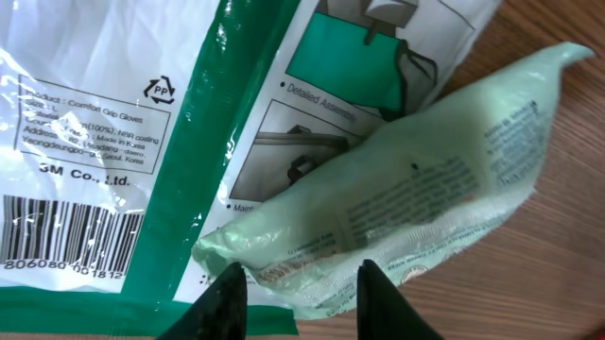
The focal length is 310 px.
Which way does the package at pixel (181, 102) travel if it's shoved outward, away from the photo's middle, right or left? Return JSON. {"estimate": "left"}
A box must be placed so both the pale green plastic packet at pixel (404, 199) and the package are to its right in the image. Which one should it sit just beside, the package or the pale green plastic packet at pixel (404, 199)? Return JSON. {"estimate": "the package"}
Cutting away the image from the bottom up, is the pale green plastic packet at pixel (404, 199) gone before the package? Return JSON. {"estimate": "yes"}
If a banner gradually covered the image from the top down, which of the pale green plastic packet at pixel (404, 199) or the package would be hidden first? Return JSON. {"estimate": "the package"}
